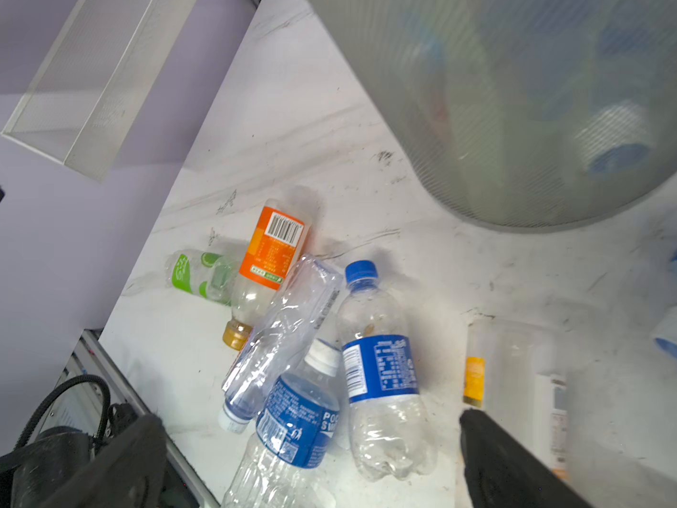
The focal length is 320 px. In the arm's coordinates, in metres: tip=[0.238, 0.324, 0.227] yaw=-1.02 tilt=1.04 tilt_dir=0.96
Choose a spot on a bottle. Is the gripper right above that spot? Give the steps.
Bottle: pixel (391, 435)
Where the gripper would land: (456, 420)
Offset right in the image: about -0.033 m
Offset up in the image: about -0.008 m
Image right, in the arm's axes = (cos(yaw), sin(yaw)) = (cos(-1.02), sin(-1.02)) = (0.523, -0.852)
Image up, in the arm's axes = (-sin(yaw), cos(yaw)) = (0.852, 0.523)
Move = offset right * image right + offset up * image up = -0.033 * (0.523, -0.852) + (-0.008) * (0.852, 0.523) = (-0.024, 0.024) m
New position = tip + move = (0.238, 0.324) + (-0.024, 0.024) = (0.214, 0.348) m
Length of the move = sqrt((-0.024)^2 + 0.024^2) = 0.034 m
Lined up (within 0.02 m)? 0.034 >= 0.02, so no
